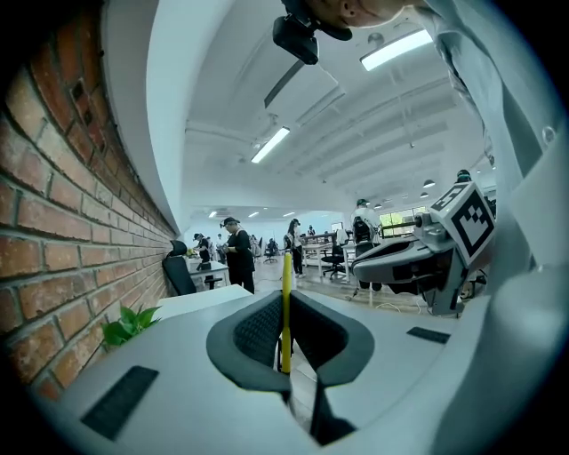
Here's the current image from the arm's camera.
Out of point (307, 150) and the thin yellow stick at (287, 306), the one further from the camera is point (307, 150).
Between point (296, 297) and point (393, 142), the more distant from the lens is point (393, 142).
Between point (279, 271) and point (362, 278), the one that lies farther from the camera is point (279, 271).
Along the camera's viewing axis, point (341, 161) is 4.3 metres out.
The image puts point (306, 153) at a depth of 3.8 metres.
